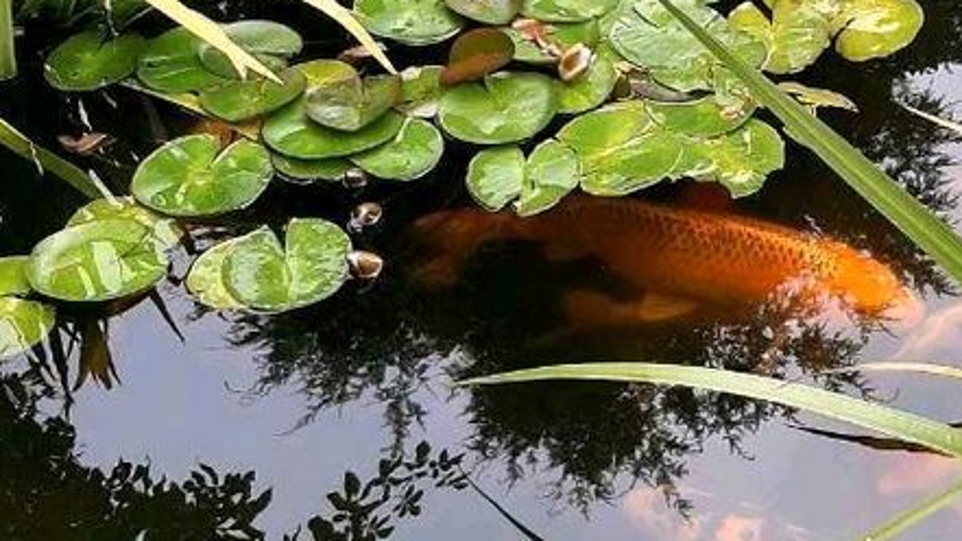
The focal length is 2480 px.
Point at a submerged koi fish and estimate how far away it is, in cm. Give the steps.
Pixel: (672, 258)
Edges: (415, 232), (904, 284)
Size in pixels = √((904 - 415)² + (284 - 232)²) = 492 px
Physical size ≈ 37.2 cm
Distance = focal length · physical size / size in pixels = 2480 · 37.2 / 492 = 187.5 cm
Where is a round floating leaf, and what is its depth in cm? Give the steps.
Pixel: (201, 177)
Edges: (131, 184), (269, 171)
Size in pixels = √((269 - 131)² + (184 - 171)²) = 139 px
Physical size ≈ 10.7 cm
Distance = focal length · physical size / size in pixels = 2480 · 10.7 / 139 = 190.9 cm
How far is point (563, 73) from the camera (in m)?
2.007
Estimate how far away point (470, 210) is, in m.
1.947
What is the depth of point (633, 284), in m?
1.882
